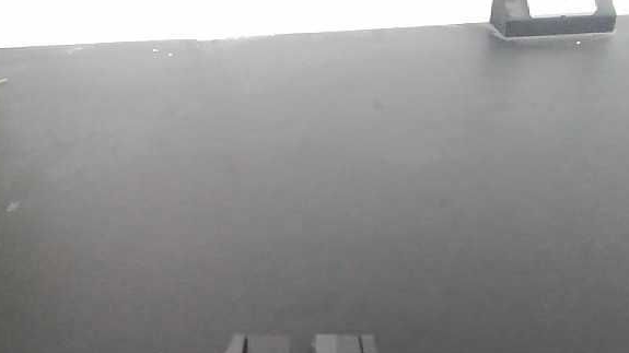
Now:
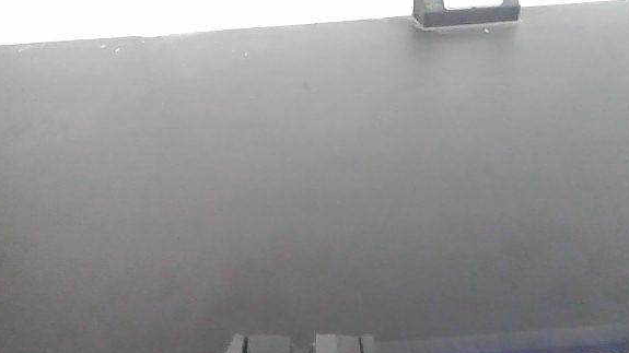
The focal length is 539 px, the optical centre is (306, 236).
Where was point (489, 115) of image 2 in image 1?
[600, 149]
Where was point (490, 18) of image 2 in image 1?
[582, 28]
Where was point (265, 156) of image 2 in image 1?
[336, 191]
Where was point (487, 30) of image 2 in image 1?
[578, 42]
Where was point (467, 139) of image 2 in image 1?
[577, 180]
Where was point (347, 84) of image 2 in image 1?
[424, 103]
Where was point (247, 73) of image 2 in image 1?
[310, 86]
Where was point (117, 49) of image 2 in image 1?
[170, 54]
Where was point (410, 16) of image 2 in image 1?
[487, 24]
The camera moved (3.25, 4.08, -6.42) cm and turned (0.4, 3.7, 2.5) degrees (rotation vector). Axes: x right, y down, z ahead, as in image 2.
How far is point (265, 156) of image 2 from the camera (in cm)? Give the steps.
Match in image 1: (336, 191)
Lens distortion: small
With the camera's turn undone = (336, 191) rotated by (-0.4, -3.7, -2.5) degrees = (299, 194)
Shift in y = 194 - 156 = 38 px
Pixels from centre = 194 - 236 = -42 px
Depth = (focal length × move down - pixels from centre × move ahead) / shift = (539 × 4.08 - (-42) × (-6.42)) / 38 = (2199.12 - 269.64) / 38 = 1929.48 / 38 = 50.8 cm
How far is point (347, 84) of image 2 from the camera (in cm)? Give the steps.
Match in image 1: (424, 103)
Lens distortion: small
With the camera's turn undone = (424, 103) rotated by (-0.4, -3.7, -2.5) degrees = (382, 104)
Shift in x = 382 - 347 = 35 px
Pixels from centre = 382 - 306 = 76 px
Depth = (focal length × move right - pixels from centre × move ahead) / shift = (539 × 3.25 - 76 × (-6.42)) / 35 = (1751.75 - (-487.92)) / 35 = 2239.67 / 35 = 64.0 cm
